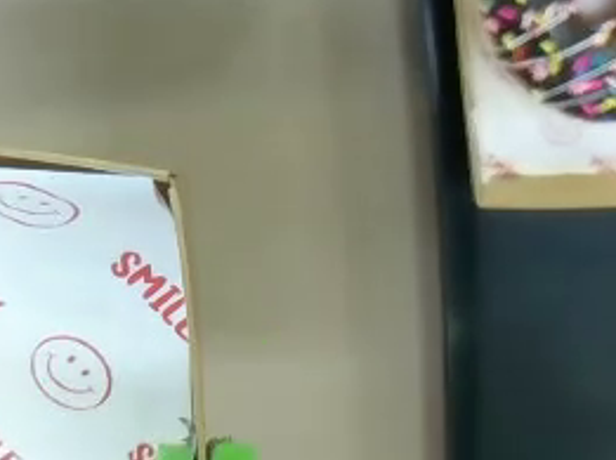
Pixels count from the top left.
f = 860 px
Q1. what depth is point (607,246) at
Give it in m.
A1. Approx. 0.357 meters

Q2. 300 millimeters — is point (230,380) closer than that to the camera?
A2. No

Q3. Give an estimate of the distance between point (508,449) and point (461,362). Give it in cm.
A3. Approx. 5.7 centimeters

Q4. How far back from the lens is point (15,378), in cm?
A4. Approx. 15.8 centimeters

